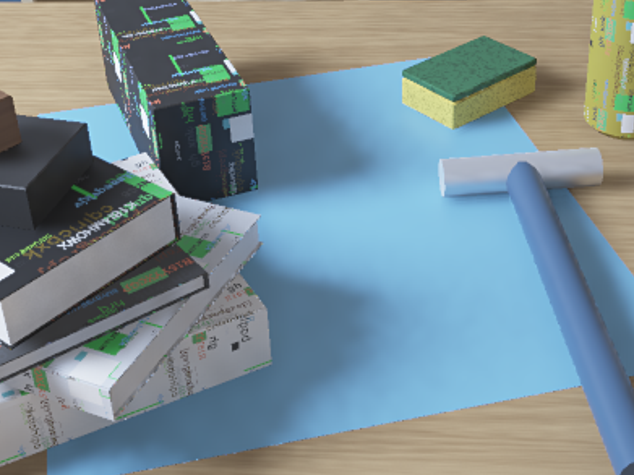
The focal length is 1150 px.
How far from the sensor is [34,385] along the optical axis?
0.60 metres

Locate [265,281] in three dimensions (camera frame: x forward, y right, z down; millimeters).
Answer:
(744, -33, 28)

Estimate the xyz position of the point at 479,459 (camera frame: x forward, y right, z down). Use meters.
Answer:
(0.614, 0.084, 0.115)

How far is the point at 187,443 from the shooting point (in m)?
0.63

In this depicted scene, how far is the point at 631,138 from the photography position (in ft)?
2.82

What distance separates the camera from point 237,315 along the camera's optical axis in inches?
25.59

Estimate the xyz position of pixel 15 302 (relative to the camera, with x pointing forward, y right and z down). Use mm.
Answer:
(578, -151, 32)

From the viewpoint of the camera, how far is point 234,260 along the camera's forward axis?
26.66 inches

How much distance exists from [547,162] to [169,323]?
0.31m

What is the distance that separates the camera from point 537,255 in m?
0.72

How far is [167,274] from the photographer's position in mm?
630

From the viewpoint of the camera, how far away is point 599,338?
25.49 inches

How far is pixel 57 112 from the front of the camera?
3.086 ft
